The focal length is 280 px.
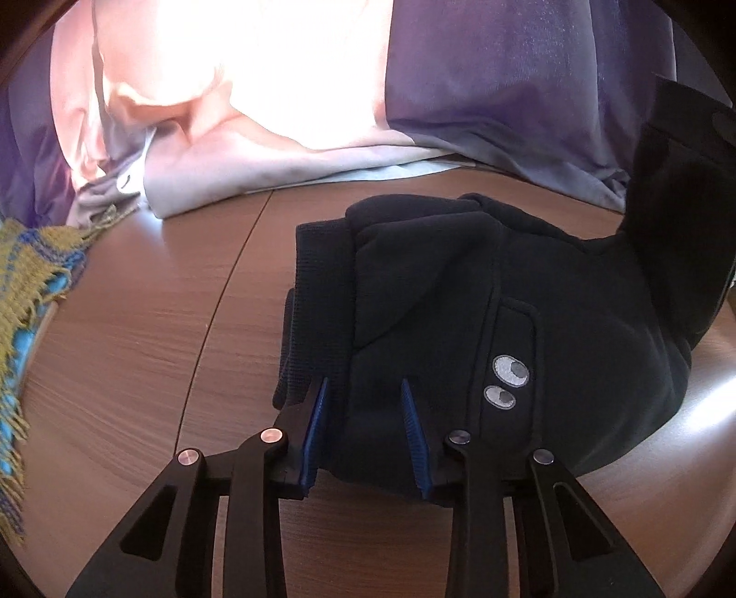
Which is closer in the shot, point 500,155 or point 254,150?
point 254,150

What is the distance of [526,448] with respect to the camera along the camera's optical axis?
0.354 feet

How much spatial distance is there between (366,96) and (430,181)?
5.27 inches

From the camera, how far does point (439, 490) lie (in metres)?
0.061

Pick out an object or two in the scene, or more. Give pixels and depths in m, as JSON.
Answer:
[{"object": "wooden table", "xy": [138, 350], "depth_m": 0.167}, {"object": "dark sweatpants", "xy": [483, 295], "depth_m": 0.139}]

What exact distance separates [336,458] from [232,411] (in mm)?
78

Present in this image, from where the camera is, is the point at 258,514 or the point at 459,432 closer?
the point at 258,514

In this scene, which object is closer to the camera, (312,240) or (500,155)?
(312,240)

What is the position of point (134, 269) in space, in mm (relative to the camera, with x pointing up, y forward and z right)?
(43, 223, -247)

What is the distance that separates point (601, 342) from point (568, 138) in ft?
1.054

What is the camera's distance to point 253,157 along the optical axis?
26.9cm

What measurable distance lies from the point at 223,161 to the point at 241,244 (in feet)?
0.407

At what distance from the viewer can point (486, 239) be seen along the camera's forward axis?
0.468ft

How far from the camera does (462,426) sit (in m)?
0.118

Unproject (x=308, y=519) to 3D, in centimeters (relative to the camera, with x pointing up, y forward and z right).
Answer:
(-10.6, 11.2, -2.9)

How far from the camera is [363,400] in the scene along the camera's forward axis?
0.390 feet

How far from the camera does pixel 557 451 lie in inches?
4.16

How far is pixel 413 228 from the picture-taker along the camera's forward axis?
12.6cm
